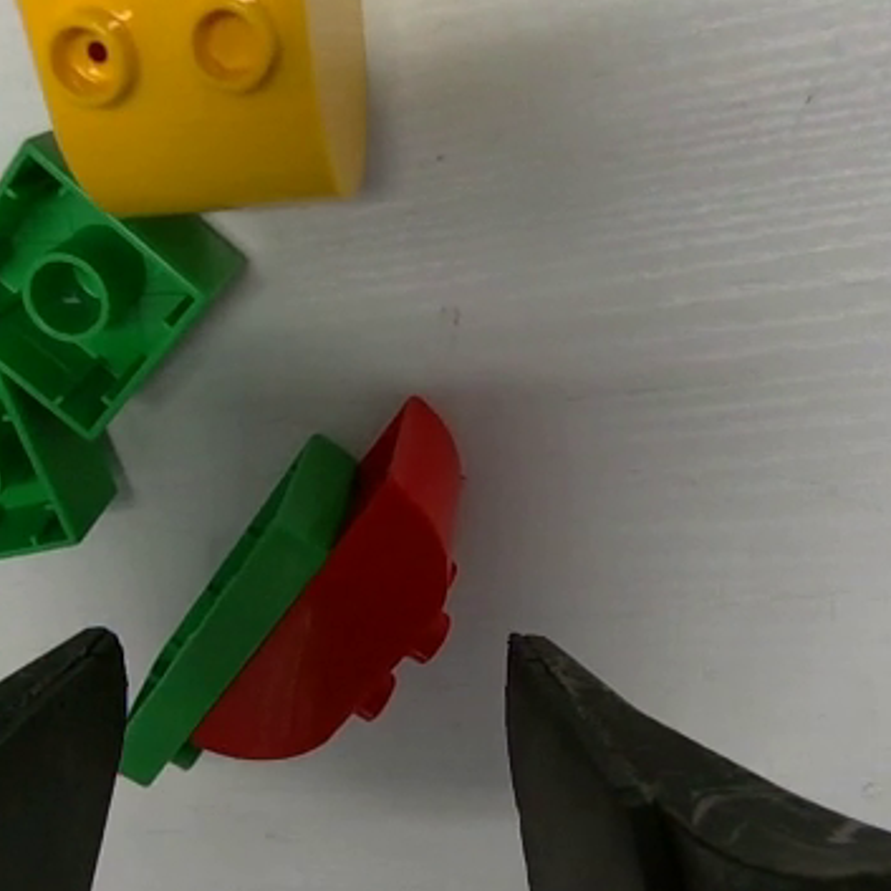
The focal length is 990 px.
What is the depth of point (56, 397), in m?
0.151
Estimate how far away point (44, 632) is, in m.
0.206
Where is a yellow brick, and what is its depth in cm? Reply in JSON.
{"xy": [203, 56], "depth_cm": 10.6}
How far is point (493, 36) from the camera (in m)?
0.136
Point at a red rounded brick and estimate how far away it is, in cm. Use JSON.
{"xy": [362, 591], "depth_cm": 15.0}
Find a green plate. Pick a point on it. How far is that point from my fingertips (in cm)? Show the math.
Where the fingertips would meet: pixel (311, 656), depth ~ 14.9 cm
Green plate: pixel (236, 607), depth ~ 15.5 cm
Forward = object depth - fingertip depth = 15.5 - 14.9 = 0.6 cm
Right of the fingertips ~ -1.2 cm
Down from the fingertips ~ -0.7 cm
Total distance = sqrt(forward**2 + right**2 + down**2) = sqrt(0.6**2 + (-1.2)**2 + (-0.7)**2) = 1.5 cm
